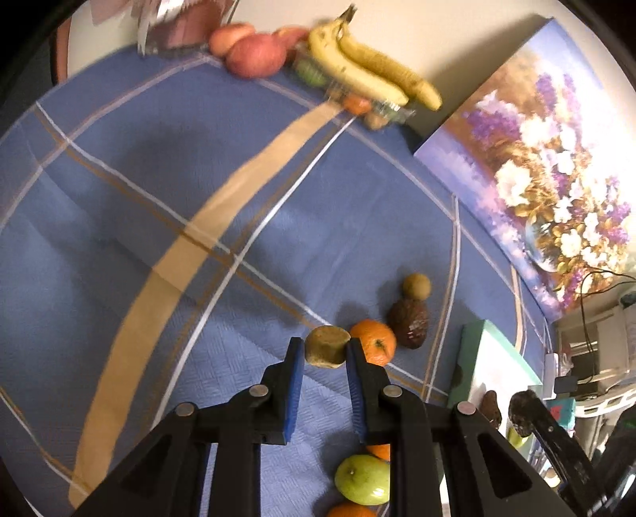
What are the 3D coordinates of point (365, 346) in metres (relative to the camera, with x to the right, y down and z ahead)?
(0.029, 0.043, 0.153)

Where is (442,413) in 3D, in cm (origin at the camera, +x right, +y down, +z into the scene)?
(4.0, 4.4, 6.4)

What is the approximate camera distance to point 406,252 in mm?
229

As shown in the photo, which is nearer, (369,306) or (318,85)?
(369,306)

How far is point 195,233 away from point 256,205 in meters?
0.052

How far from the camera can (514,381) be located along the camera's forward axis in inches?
10.79

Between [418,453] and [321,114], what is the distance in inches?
12.55

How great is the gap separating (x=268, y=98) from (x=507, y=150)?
33.8 cm

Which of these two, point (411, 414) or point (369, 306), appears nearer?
point (411, 414)

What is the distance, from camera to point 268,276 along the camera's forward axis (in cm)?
16.3

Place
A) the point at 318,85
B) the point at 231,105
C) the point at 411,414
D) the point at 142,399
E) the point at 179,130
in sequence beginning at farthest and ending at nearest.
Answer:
the point at 318,85
the point at 231,105
the point at 179,130
the point at 142,399
the point at 411,414

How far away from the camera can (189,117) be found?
0.557 ft

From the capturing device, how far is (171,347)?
0.122 m

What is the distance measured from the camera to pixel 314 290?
17.4 centimetres

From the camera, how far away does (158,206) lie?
0.457 feet

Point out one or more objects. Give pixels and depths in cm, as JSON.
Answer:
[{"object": "dark wrinkled fruit", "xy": [410, 322], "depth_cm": 17.8}, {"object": "small yellow-brown fruit", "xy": [327, 346], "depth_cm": 11.1}, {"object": "green apple", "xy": [363, 479], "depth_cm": 11.6}, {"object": "orange", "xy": [376, 342], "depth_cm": 15.5}, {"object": "small brown round fruit", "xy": [416, 285], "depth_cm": 20.1}]

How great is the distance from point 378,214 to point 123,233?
22.0 cm

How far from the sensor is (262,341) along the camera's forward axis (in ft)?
0.485
